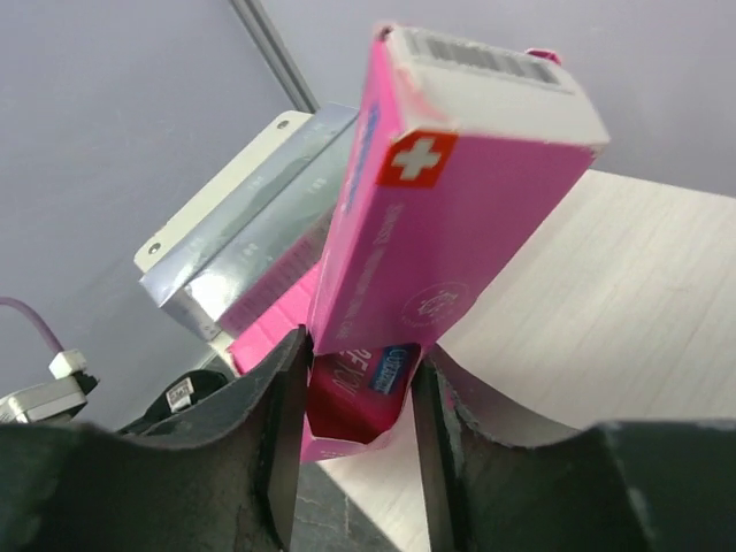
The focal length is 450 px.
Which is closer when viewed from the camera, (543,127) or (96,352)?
(543,127)

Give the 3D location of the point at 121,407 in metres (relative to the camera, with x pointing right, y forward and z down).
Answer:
(-0.443, 0.807, 0.237)

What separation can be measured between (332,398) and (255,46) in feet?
2.26

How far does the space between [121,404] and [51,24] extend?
23.65 inches

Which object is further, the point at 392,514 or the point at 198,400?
the point at 198,400

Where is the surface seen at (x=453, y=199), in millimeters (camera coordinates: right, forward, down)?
(14, 74, -13)

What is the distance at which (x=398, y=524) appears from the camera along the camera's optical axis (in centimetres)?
17.1

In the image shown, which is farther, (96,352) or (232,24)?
(96,352)

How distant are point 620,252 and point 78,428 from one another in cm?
21.4

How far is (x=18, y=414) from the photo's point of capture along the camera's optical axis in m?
0.28

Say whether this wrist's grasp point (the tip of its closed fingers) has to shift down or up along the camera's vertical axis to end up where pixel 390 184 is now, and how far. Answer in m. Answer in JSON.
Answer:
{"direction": "up", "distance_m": 0.035}

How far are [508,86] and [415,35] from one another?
18 millimetres

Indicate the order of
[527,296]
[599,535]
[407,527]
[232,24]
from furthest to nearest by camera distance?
[232,24], [527,296], [407,527], [599,535]

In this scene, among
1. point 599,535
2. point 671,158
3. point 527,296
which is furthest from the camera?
point 671,158

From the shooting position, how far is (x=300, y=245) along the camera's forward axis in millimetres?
233

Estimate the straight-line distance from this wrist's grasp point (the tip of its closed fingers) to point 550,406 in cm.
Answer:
8.3

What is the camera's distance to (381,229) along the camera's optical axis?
77 mm

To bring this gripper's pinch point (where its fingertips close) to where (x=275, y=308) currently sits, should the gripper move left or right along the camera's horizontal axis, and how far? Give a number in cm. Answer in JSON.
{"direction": "left", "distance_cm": 4.1}

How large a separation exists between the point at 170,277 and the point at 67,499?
0.24 meters

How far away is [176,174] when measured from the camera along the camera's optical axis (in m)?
0.69

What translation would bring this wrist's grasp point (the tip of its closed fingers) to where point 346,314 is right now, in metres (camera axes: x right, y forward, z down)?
(-0.002, -0.047, -0.012)

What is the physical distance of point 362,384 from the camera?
132 mm

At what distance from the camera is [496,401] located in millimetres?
87

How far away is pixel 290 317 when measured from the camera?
0.21 meters

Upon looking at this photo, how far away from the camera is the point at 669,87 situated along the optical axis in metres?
0.30

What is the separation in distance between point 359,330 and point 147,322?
29.88 inches

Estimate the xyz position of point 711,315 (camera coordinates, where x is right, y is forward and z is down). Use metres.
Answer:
(0.131, 0.168, 0.015)
